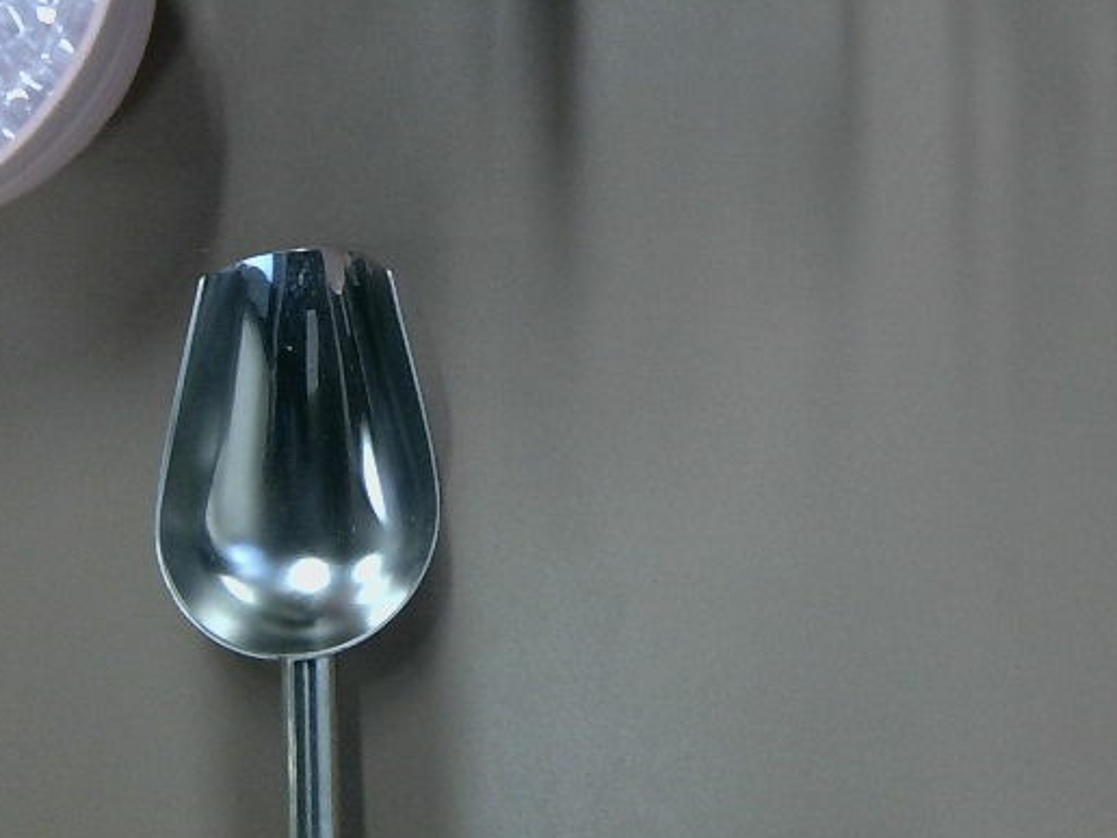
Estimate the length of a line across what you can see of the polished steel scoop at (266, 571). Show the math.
Physical size ~ 9.0 cm
Endpoints: (163, 571), (425, 571)
Size in the image = 425 - 163 = 262 px
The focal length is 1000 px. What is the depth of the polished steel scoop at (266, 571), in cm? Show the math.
Depth = focal length * physical size / size in the image = 1000 * 9.0 / 262 = 34.4 cm
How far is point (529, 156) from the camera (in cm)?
38.9
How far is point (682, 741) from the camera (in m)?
0.39
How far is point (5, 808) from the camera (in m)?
0.39
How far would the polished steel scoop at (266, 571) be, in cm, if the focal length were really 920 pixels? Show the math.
Depth = focal length * physical size / size in the image = 920 * 9.0 / 262 = 31.6 cm
